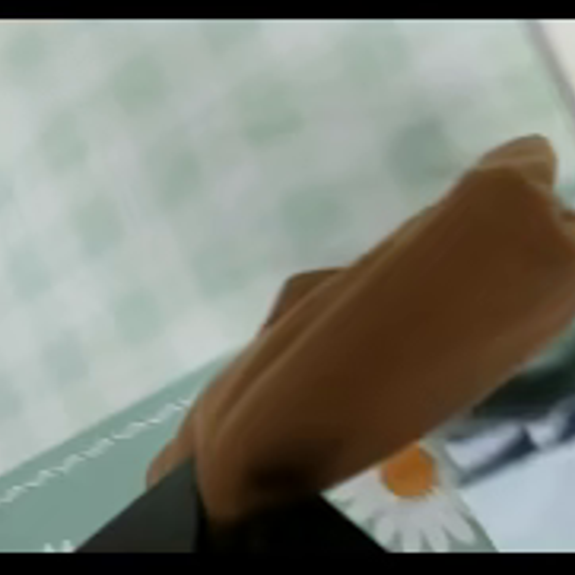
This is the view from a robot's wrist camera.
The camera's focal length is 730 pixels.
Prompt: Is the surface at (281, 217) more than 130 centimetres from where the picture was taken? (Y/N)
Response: N

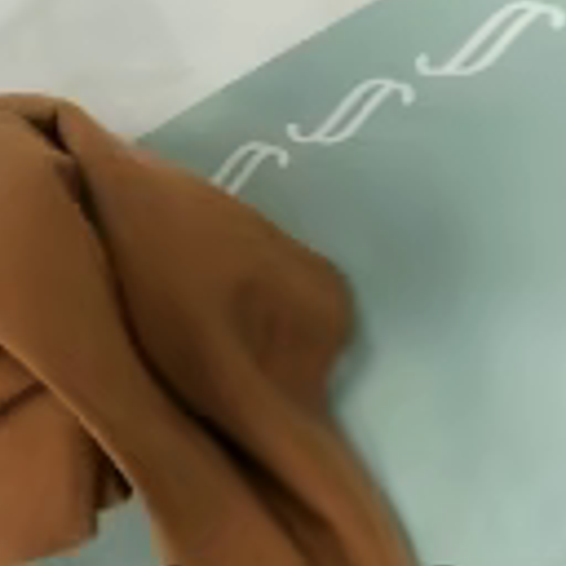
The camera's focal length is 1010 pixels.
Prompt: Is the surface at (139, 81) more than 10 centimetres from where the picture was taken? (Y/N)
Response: Y

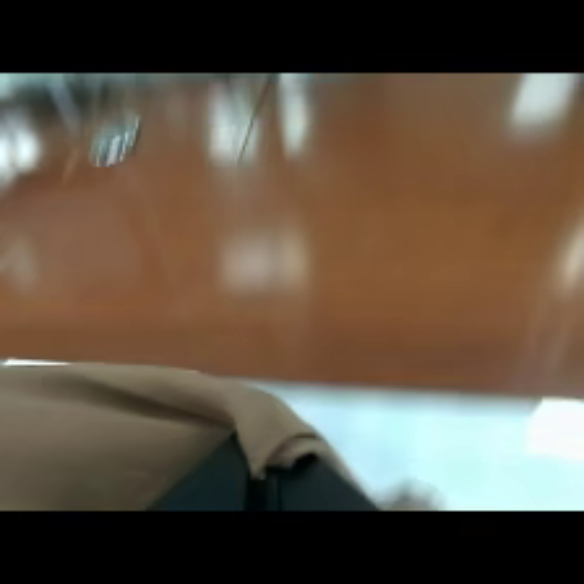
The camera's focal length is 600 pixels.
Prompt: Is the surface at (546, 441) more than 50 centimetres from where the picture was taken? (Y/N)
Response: Y

